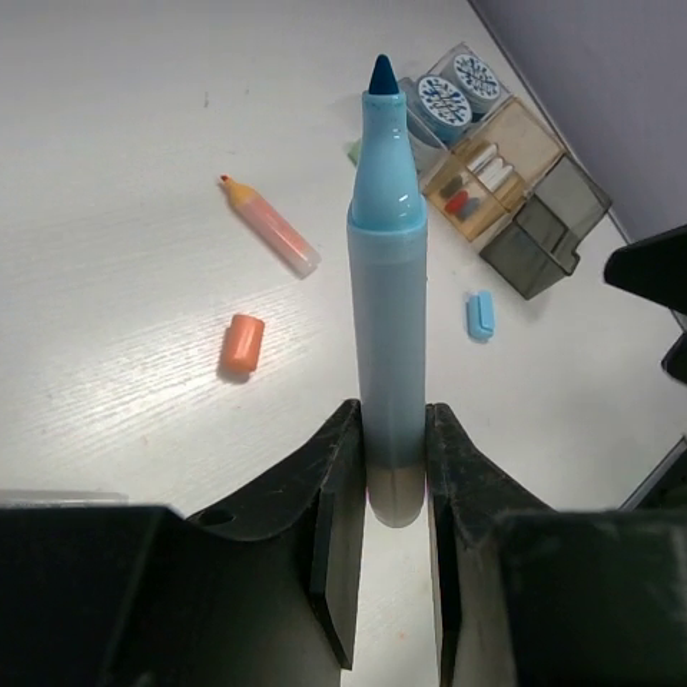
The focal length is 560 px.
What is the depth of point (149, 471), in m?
0.345
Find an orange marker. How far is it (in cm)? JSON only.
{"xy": [248, 203], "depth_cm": 44.5}
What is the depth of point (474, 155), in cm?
60.7
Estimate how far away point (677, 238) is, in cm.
21.2
